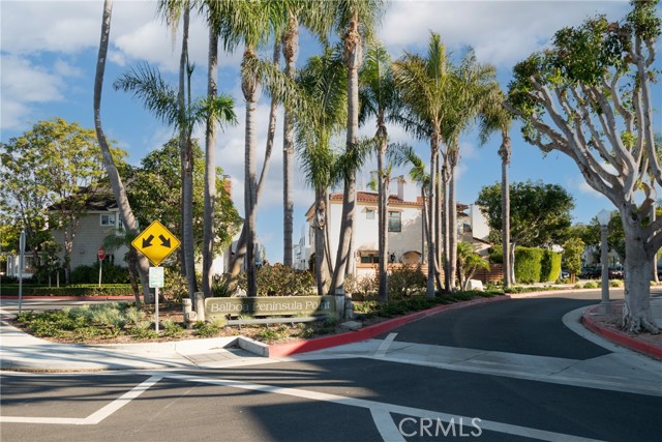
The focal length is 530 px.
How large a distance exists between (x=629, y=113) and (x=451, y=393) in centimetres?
1048

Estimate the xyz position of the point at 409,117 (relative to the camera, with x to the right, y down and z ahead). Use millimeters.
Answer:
(3503, -4639, 23969)

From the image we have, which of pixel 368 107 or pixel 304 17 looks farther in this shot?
pixel 368 107

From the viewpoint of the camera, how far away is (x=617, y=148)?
13406mm

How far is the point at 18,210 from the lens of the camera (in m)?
35.9

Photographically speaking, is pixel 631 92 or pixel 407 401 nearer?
pixel 407 401

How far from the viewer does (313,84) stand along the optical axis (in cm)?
2011

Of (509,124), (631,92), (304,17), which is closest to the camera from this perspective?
(631,92)

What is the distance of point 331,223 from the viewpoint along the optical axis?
1510 inches

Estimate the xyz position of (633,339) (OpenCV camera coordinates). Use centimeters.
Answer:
(682, 266, 1205)

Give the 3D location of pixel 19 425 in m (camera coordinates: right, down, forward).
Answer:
(-3.83, 2.51, 6.56)

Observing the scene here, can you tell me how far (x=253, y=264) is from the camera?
1541 centimetres

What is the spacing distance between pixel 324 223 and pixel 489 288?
15.7 meters

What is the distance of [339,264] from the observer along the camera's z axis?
16500 mm

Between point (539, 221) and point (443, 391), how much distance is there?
41072 mm

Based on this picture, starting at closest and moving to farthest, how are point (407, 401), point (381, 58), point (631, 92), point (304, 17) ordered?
point (407, 401), point (631, 92), point (304, 17), point (381, 58)

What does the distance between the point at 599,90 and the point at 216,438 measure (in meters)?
13.4

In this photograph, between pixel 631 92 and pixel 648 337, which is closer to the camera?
pixel 648 337

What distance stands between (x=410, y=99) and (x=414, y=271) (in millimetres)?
7876

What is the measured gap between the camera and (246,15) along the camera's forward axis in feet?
49.0

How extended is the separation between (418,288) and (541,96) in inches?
469

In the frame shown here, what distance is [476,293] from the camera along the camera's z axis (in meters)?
26.3

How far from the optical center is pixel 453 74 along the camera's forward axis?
941 inches
